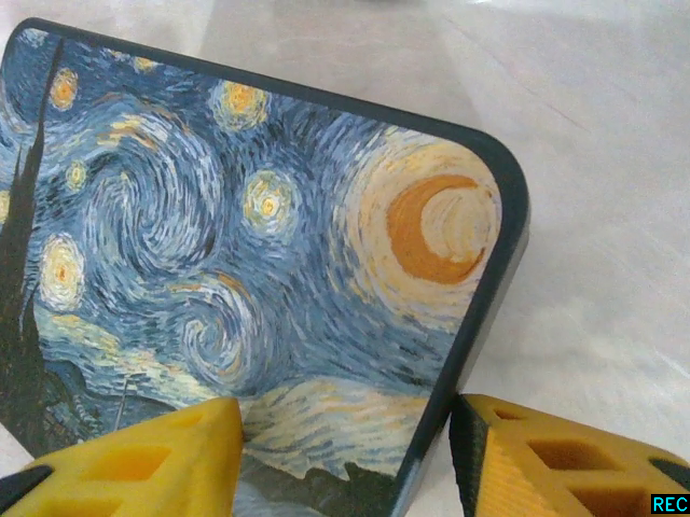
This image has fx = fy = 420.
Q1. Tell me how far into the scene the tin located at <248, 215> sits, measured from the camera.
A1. Along the camera's viewing axis, the tin located at <248, 215> is 9.3 cm out.

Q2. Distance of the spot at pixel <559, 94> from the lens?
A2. The z-distance from the camera to the spot at pixel <559, 94> is 13.5 cm.

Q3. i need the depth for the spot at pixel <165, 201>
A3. In this image, the depth of the spot at pixel <165, 201> is roughly 10.5 cm.

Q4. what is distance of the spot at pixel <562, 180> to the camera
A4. The range from the camera to the spot at pixel <562, 180> is 13.4 cm.

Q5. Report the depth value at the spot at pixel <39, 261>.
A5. Looking through the camera, the spot at pixel <39, 261> is about 12.9 cm away.

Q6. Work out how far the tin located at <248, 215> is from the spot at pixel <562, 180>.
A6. The estimated distance from the spot at pixel <562, 180> to the tin located at <248, 215> is 10.1 cm.

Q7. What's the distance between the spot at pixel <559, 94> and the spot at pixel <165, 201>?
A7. The distance from the spot at pixel <559, 94> to the spot at pixel <165, 201> is 12.4 cm.

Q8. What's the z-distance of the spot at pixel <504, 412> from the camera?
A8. The depth of the spot at pixel <504, 412> is 8.1 cm.

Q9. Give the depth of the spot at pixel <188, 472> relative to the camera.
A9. The spot at pixel <188, 472> sits 6.4 cm from the camera.

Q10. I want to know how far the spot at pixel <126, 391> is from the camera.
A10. The depth of the spot at pixel <126, 391> is 11.0 cm.

